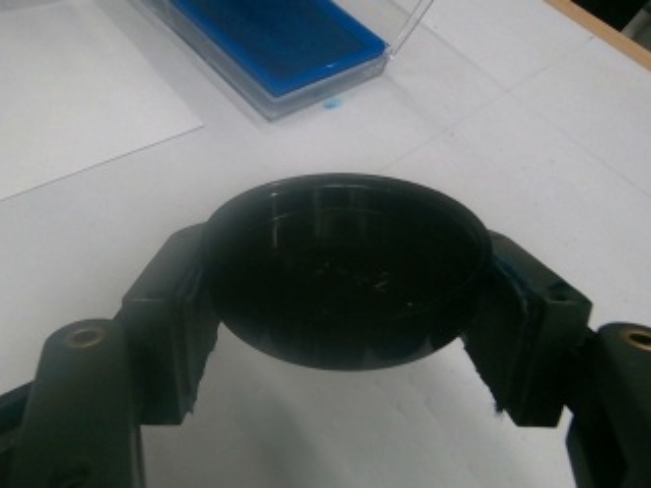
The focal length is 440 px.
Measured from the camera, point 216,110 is 203 mm away.
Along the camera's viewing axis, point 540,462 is 153 mm out.
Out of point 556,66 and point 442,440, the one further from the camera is point 556,66.
